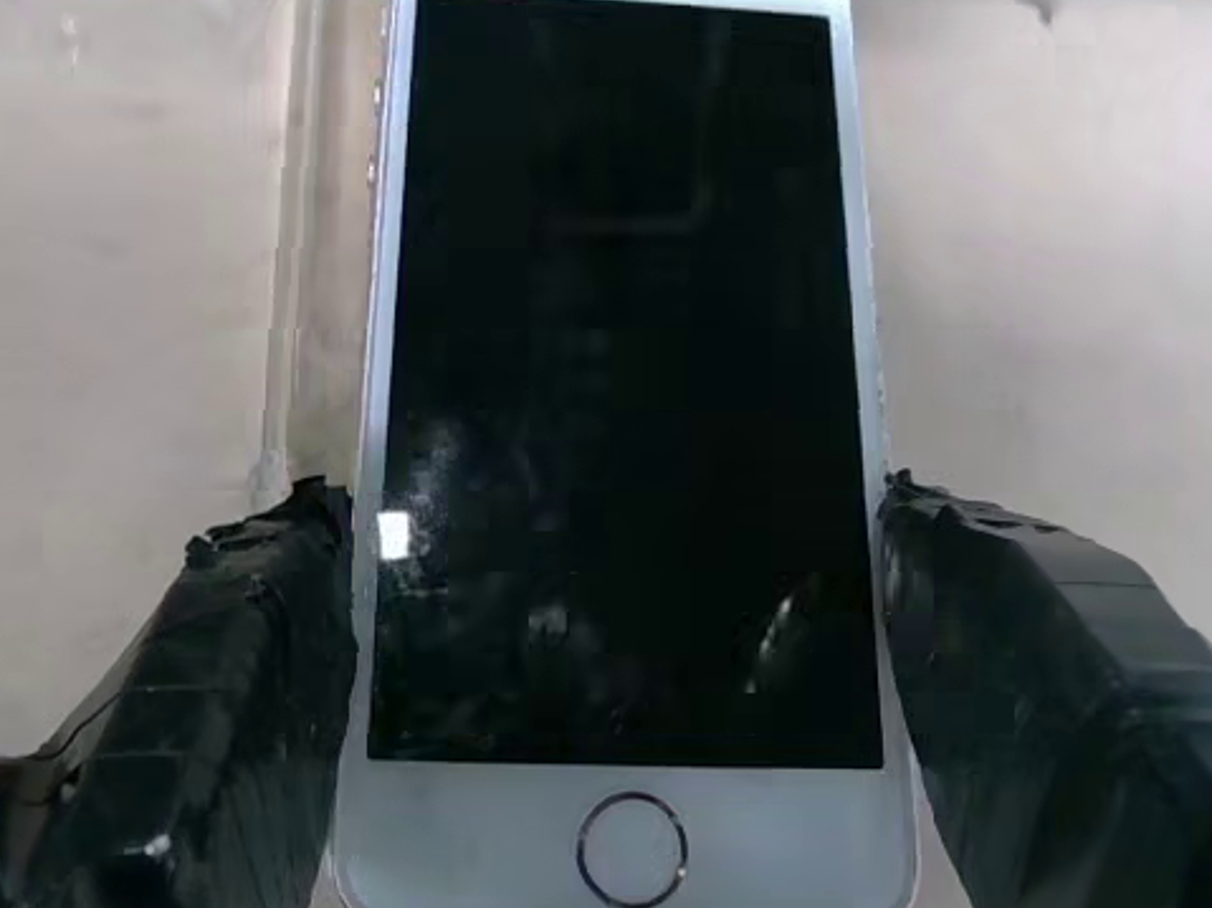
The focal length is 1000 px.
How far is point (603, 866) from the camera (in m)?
0.091
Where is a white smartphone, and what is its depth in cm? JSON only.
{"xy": [623, 388], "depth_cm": 10.4}
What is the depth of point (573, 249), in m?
0.108
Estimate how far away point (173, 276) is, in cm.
11.7
